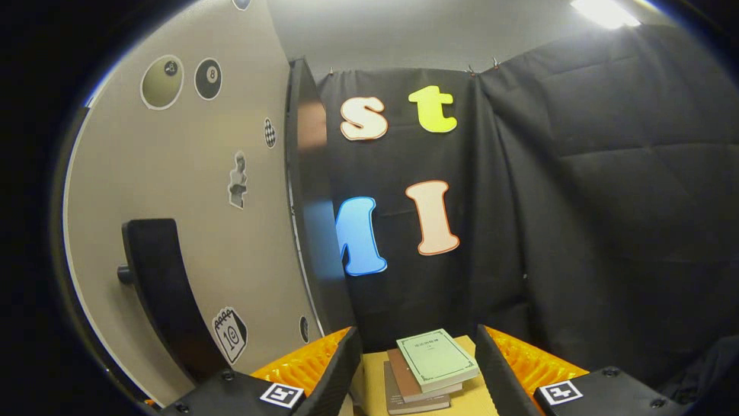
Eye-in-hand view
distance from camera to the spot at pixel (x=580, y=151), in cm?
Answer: 51.8 cm.
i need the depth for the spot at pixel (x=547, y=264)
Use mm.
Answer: 620 mm.
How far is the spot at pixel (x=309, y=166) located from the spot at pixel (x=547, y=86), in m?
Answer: 0.851 m.
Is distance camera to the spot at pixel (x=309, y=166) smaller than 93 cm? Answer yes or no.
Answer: Yes.
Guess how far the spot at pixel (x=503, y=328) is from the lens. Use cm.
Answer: 77.8 cm.
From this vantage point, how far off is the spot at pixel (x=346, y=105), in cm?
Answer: 91.5 cm.
